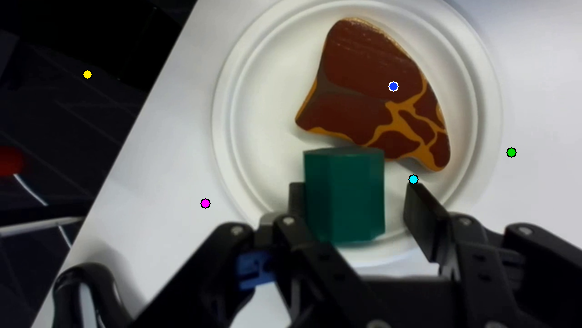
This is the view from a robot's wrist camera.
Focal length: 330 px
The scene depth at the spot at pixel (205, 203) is 0.197 metres.
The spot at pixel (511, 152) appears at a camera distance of 0.179 metres.
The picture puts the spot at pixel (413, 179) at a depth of 0.184 metres.
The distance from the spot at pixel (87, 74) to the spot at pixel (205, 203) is 1.005 metres.
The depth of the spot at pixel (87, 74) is 0.982 metres.
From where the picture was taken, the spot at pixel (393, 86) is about 0.178 metres away.
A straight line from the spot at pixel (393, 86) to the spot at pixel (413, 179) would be 0.052 metres long.
